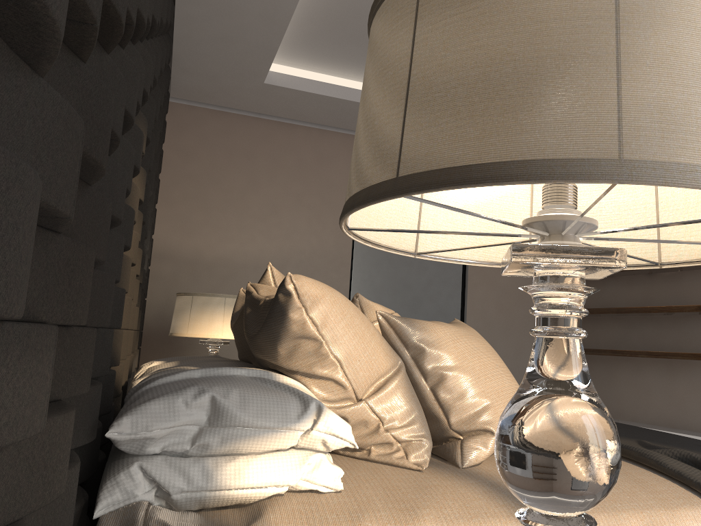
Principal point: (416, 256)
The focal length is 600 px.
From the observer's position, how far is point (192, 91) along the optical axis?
159 inches

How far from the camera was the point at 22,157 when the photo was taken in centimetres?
47

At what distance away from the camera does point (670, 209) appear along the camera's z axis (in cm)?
78

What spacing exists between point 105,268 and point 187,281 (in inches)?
121

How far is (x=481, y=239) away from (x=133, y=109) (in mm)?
742

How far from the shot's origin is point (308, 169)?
455cm

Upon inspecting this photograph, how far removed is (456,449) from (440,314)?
3.41 meters

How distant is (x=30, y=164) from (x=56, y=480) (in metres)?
0.40

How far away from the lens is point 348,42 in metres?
3.63

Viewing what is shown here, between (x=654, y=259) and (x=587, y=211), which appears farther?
(x=654, y=259)

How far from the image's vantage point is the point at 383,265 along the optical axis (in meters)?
4.74

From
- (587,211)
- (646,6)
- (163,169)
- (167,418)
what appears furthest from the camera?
(163,169)

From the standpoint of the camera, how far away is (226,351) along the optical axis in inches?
165

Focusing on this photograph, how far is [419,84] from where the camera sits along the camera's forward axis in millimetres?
494

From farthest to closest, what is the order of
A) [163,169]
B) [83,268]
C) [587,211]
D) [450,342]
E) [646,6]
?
[163,169] > [450,342] > [83,268] > [587,211] > [646,6]

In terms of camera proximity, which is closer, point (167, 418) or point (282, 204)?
point (167, 418)

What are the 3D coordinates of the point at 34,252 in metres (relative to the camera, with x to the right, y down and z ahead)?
(-0.39, 0.00, 0.61)

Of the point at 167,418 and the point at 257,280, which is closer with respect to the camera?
the point at 167,418

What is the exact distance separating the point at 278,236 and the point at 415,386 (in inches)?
120

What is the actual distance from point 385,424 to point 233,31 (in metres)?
2.56

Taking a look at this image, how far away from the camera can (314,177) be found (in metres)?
4.56

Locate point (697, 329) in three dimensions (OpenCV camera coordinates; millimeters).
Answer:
(2029, 520, 4346)

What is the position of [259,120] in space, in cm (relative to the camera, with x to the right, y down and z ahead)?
(-116, -101, 445)
